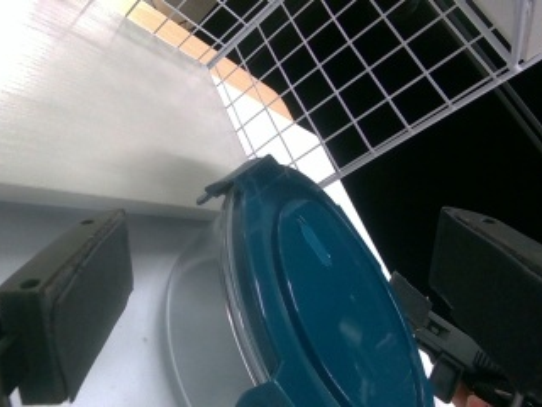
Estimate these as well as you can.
1. Work out how far the lid at (327, 287) is from the camera's viewpoint.
0.159 meters
2. What's the camera depth reading for point (110, 66)?
0.205 meters
3. Can you tell how much farther the camera is from point (55, 105) than from point (512, 367)?
0.082 meters
4. What is the distance between the camera and point (332, 356)?
0.125 meters
